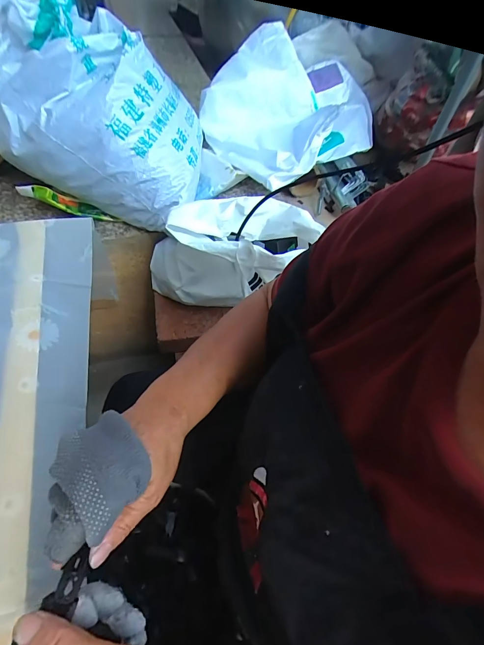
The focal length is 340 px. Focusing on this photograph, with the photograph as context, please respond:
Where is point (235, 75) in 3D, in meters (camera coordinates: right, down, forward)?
(-0.015, -0.551, 0.753)

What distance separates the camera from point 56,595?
0.706 feet

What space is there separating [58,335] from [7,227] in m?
0.226

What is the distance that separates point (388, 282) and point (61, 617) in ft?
0.953

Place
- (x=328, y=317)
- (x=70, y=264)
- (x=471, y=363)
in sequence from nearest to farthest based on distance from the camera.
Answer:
(x=471, y=363)
(x=328, y=317)
(x=70, y=264)

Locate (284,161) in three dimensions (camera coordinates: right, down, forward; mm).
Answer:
(90, -340, 714)

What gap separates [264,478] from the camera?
253mm

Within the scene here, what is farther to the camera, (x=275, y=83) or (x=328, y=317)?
(x=275, y=83)

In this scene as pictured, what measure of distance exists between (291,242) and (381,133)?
24.86 inches

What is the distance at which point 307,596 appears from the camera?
205 millimetres

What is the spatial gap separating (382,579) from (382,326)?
137 millimetres

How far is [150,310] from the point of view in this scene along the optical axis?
0.863m

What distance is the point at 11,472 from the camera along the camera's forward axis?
1.071 feet

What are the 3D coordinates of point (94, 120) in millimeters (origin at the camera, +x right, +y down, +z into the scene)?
(-238, -325, 542)

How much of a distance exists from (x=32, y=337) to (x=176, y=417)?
242 millimetres

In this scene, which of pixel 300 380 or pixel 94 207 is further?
pixel 94 207

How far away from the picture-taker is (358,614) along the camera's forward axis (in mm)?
181

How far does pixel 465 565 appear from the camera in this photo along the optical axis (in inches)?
5.91

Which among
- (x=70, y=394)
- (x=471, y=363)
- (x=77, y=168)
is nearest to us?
(x=471, y=363)

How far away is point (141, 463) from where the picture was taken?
24.7 cm

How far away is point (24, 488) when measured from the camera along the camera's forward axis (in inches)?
12.60

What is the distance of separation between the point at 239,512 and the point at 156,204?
0.520 meters

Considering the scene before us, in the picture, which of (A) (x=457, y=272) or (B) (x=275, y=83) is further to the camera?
(B) (x=275, y=83)
